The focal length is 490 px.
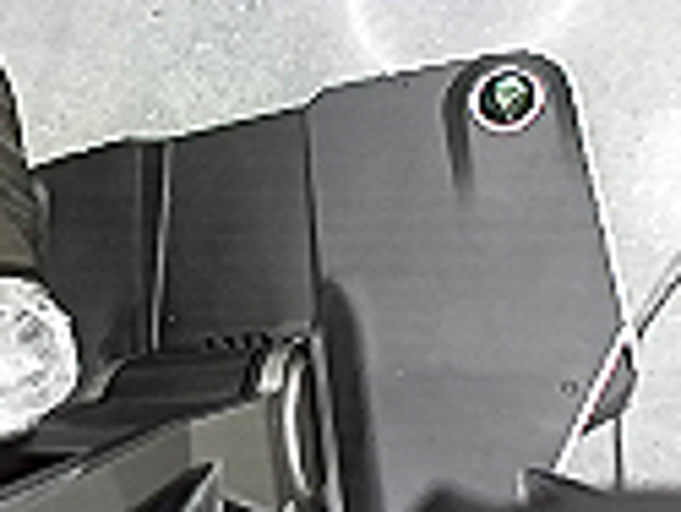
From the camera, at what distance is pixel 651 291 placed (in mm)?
634

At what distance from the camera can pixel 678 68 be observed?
638mm

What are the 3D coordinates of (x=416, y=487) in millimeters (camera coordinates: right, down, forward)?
(56, 173, 372)

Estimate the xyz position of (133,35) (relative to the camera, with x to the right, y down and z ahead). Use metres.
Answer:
(-0.358, -0.383, 0.827)

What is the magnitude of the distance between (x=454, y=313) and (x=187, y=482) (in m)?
0.31

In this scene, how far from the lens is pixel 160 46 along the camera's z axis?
816mm

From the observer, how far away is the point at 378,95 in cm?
44.0

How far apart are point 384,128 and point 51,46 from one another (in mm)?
767

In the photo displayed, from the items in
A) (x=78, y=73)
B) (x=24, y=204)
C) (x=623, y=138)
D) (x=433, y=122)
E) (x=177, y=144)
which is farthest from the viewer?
(x=78, y=73)

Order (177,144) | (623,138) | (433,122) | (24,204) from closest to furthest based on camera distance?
(24,204)
(433,122)
(177,144)
(623,138)

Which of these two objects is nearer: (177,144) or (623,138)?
(177,144)

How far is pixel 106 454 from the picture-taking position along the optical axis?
195 millimetres

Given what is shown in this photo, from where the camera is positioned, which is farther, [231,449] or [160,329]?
[160,329]

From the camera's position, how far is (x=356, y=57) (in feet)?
2.45

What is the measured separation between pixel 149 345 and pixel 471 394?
1.001 ft

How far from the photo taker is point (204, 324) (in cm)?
47.9

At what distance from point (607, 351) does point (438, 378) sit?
11.9 cm

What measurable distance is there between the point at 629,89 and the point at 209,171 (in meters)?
0.53

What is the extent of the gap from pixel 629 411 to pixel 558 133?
41.7 cm

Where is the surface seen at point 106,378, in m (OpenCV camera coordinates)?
(-0.182, 0.096, 0.371)

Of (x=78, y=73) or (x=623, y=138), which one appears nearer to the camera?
(x=623, y=138)

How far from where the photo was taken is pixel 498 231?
0.40m

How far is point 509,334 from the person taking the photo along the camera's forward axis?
1.253ft
